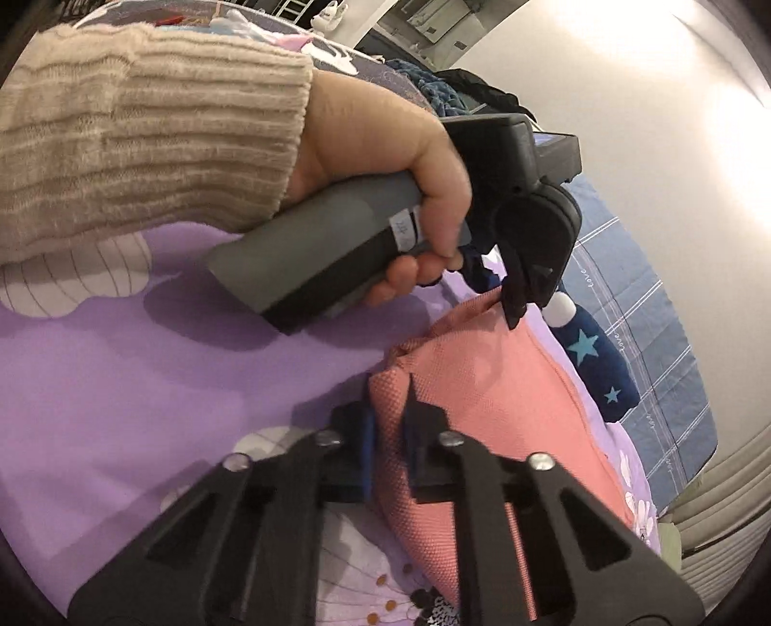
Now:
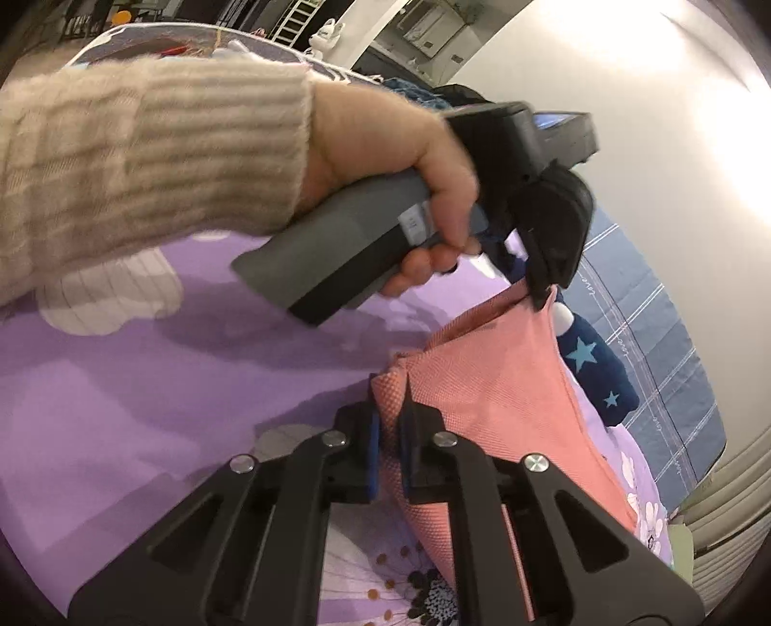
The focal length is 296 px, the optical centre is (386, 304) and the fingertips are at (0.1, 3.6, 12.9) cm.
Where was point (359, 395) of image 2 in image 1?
[352, 395]
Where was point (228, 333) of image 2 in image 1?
[203, 319]
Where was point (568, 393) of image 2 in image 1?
[568, 389]
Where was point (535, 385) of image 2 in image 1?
[535, 382]
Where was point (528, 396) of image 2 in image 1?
[529, 393]
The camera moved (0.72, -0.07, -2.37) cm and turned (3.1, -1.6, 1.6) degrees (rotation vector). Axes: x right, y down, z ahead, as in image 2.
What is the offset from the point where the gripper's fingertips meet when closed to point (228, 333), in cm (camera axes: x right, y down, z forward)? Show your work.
Match in image 1: (203, 319)
Lens distortion: too large to triangulate
Depth by eye ≈ 12.2 cm
Right of the camera ≈ -7.3 cm
Down from the camera ≈ 1.3 cm
Offset = (right, down, depth) - fingertips = (-7.3, 1.3, 12.2) - (0.1, 3.6, 12.9) = (-7.4, -2.3, -0.7) cm
Would the fingertips close on that exact spot? no
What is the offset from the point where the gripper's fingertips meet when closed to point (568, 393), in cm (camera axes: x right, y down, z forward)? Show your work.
Match in image 1: (568, 389)
Lens distortion: too large to triangulate
Depth by eye ≈ 26.7 cm
Right of the camera ≈ 19.7 cm
Down from the camera ≈ 9.6 cm
Offset = (right, down, depth) - fingertips = (19.7, 9.6, 26.7) - (0.1, 3.6, 12.9) = (19.6, 6.0, 13.8) cm
Would the fingertips close on that exact spot? no
